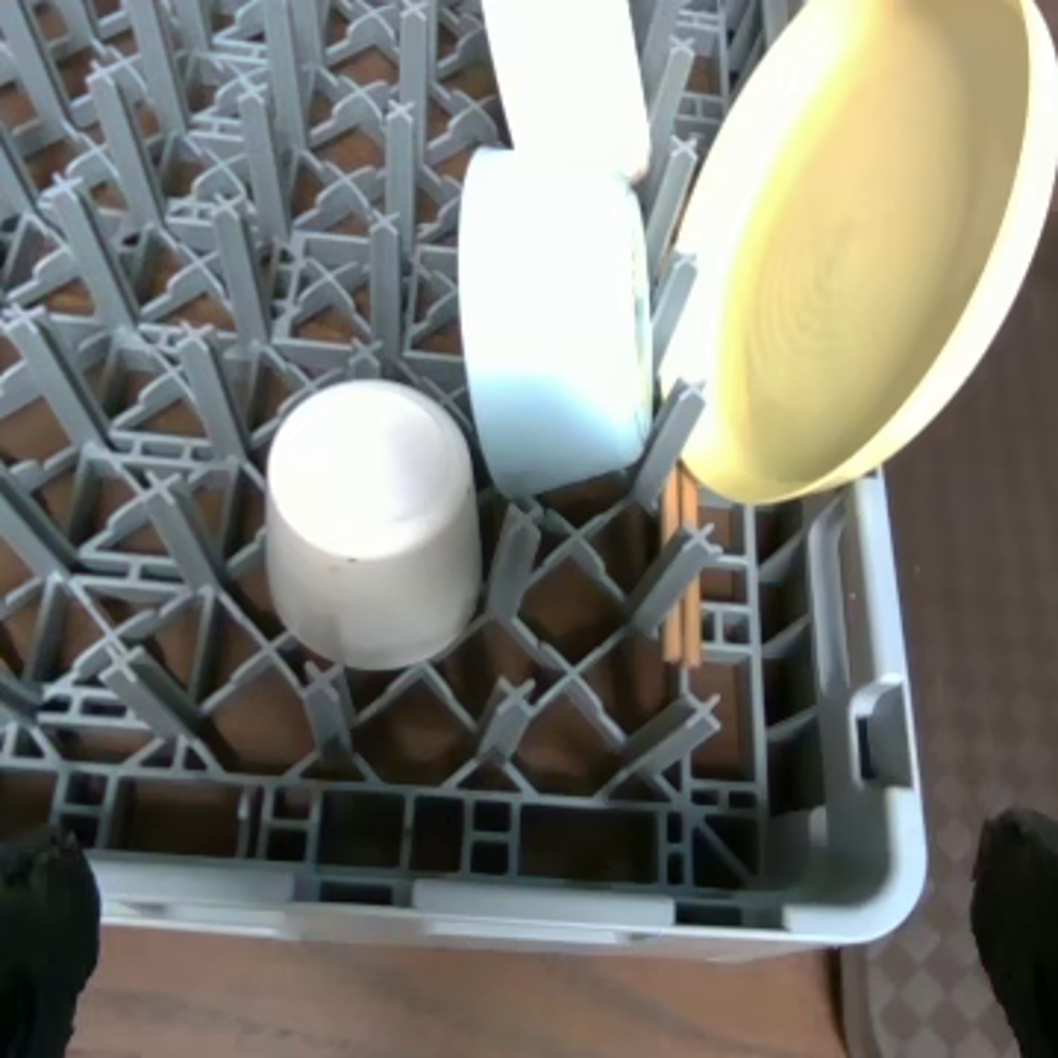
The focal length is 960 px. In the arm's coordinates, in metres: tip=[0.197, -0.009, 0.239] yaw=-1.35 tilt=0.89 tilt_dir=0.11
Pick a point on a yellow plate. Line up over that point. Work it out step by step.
Yellow plate: pixel (874, 189)
Where the gripper would land: (430, 927)
Offset right in the picture ≈ 0.134 m
Offset up in the picture ≈ 0.226 m
Picture right, in the arm's axes = (cos(yaw), sin(yaw)) = (cos(-1.35), sin(-1.35)) = (0.219, -0.976)
Picture up, in the arm's axes = (-sin(yaw), cos(yaw)) = (0.976, 0.219)
Move = offset right · picture right + offset up · picture up = 0.134 · (0.219, -0.976) + 0.226 · (0.976, 0.219) = (0.250, -0.081) m
New position = tip + move = (0.197, -0.009) + (0.250, -0.081) = (0.447, -0.090) m
Distance to move = √(0.250² + (-0.081)²) = 0.263 m
Lined up already (within 0.02 m)? 0.263 ≥ 0.02, so no
